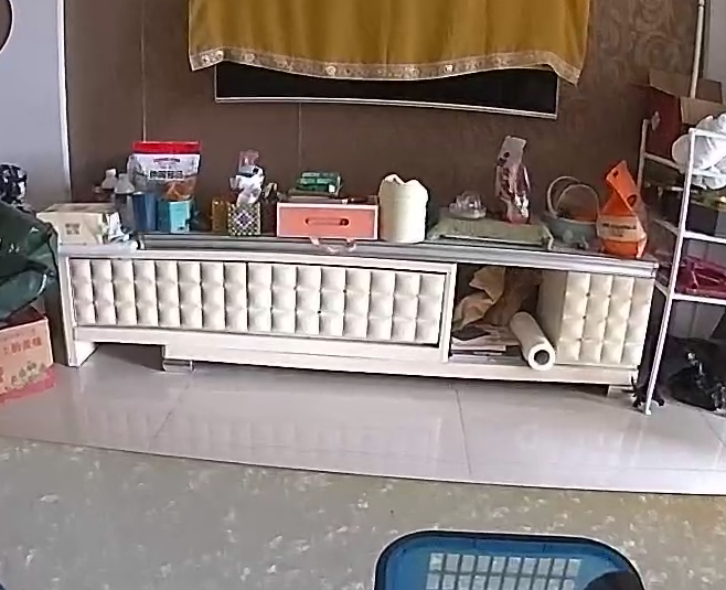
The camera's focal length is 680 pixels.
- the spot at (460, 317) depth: 6.5 feet
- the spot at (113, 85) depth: 6.5 feet
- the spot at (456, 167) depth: 6.6 feet
